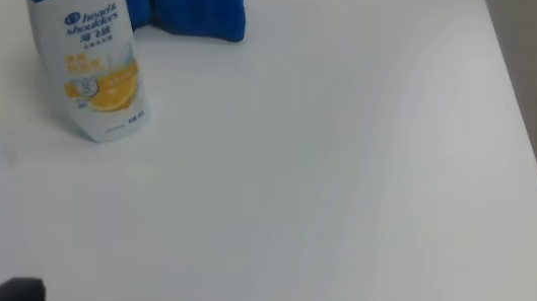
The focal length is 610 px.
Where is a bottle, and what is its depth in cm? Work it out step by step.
Position in the image: (82, 32)
Edge pixels: (35, 38), (129, 19)
Span in pixels = sqrt((129 - 35)^2 + (38 - 19)^2) = 96 px
True span: about 5.6 cm
Distance = focal length * true span / span in pixels = 610 * 5.6 / 96 = 35.6 cm
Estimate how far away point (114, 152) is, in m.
0.447
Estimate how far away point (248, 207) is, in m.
0.424
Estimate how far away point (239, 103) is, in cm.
48.1
